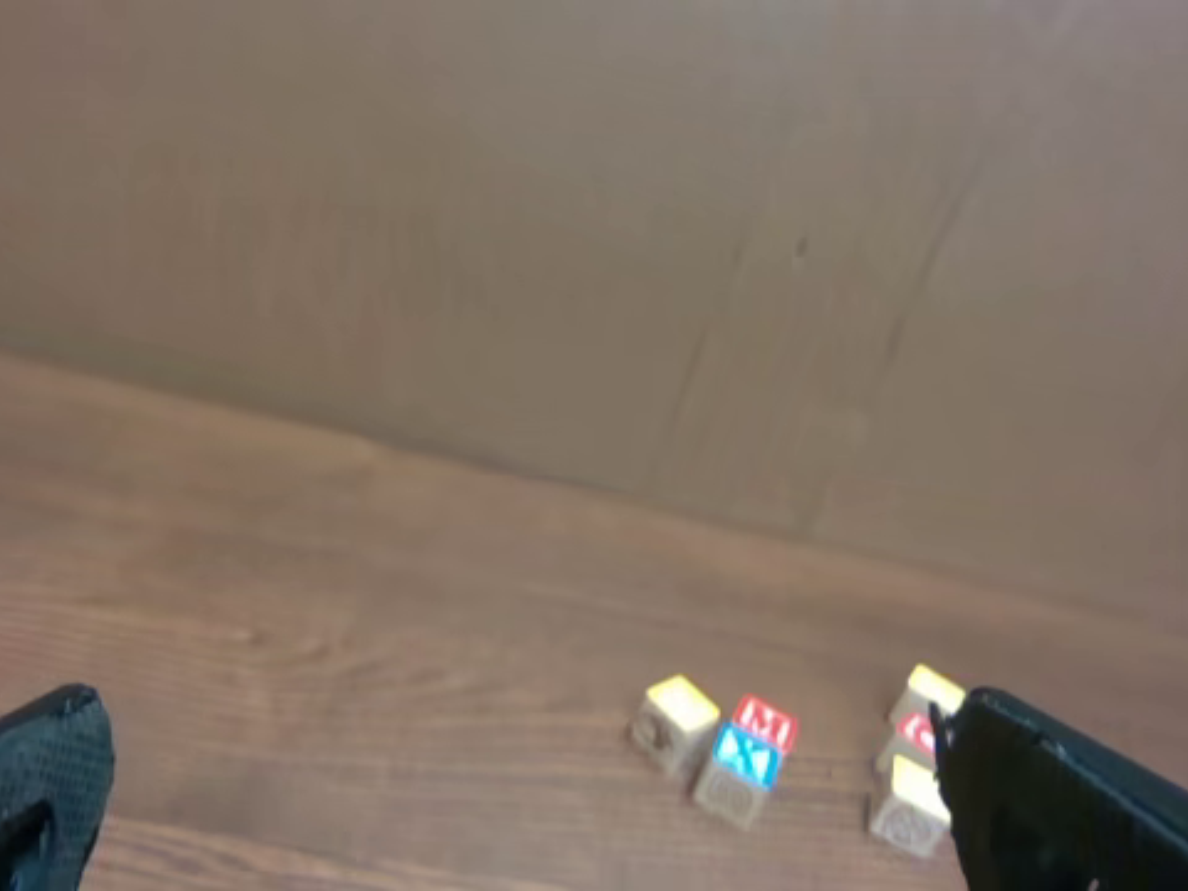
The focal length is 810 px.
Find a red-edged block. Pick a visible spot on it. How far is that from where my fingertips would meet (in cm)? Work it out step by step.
Where the fingertips would meet: pixel (509, 731), depth ≈ 9.5 cm
Red-edged block: pixel (766, 721), depth ≈ 41.9 cm
Ahead = object depth − fingertip depth = 41.9 − 9.5 = 32.4 cm
Right of the fingertips ≈ 13.1 cm
Down from the fingertips ≈ 11.0 cm
Distance = √(ahead² + right² + down²) = √(32.4² + 13.1² + 11.0²) = 36.6 cm
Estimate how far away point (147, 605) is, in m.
0.421
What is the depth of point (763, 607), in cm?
57.9
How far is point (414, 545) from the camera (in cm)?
53.4
